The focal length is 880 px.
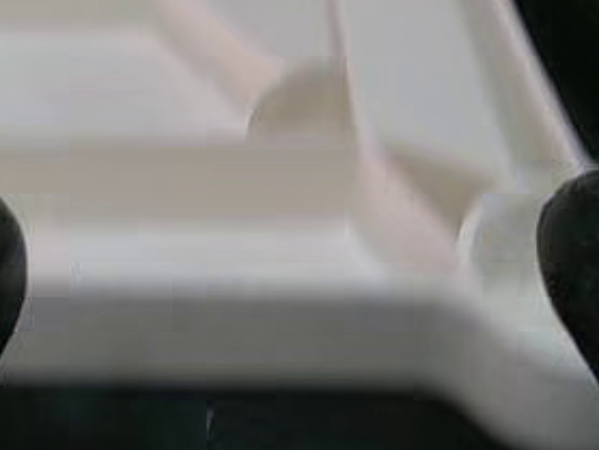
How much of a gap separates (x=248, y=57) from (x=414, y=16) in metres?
0.054

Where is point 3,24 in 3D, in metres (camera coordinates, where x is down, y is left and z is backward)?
(-0.069, 0.102, -0.291)

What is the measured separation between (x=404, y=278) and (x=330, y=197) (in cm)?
3.0

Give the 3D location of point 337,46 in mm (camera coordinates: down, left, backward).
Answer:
(-57, -12, -278)

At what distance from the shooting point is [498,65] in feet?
0.819

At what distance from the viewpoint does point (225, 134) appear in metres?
0.247

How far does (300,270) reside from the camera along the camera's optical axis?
0.609 ft

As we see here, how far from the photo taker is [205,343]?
188 millimetres

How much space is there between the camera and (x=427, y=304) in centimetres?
18.1

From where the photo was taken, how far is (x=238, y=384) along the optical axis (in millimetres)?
193

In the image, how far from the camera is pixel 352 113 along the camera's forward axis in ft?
0.804

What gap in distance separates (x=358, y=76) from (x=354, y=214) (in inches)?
2.89

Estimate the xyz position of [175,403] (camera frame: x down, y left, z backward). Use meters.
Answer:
(0.038, 0.026, -0.189)

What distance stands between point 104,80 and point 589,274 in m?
0.205

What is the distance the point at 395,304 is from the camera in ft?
0.597

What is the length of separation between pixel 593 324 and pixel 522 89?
0.504 ft

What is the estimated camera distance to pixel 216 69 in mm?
272

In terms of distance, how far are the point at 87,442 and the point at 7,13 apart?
0.174 meters
